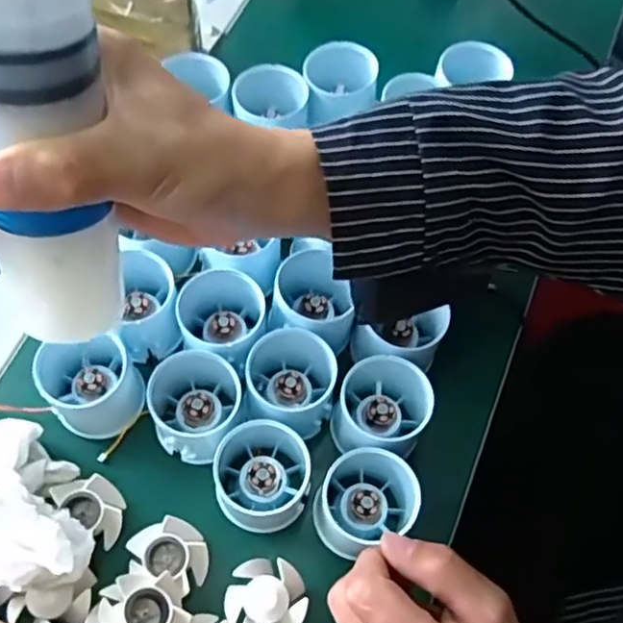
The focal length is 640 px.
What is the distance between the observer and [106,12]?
46.4 centimetres

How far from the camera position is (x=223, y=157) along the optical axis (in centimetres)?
27.1

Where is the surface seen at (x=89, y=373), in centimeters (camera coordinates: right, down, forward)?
(-13.1, 3.8, 37.2)

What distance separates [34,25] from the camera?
21.1cm

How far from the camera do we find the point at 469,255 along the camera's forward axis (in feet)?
1.114

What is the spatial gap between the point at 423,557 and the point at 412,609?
2.7 centimetres

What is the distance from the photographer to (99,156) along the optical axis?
0.236 m

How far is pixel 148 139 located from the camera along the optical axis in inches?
9.90

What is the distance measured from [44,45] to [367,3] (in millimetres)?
458

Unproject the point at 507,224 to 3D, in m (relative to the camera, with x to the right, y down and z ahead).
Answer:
(0.097, -0.041, 0.330)

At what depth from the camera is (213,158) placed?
268 millimetres

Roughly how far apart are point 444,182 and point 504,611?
205mm

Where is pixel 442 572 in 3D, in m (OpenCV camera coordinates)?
(0.062, 0.125, 0.295)

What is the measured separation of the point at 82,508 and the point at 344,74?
1.155ft

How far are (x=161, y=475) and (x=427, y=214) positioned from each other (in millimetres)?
216

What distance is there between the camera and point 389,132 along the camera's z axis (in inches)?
11.90

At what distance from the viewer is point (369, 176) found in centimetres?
29.6
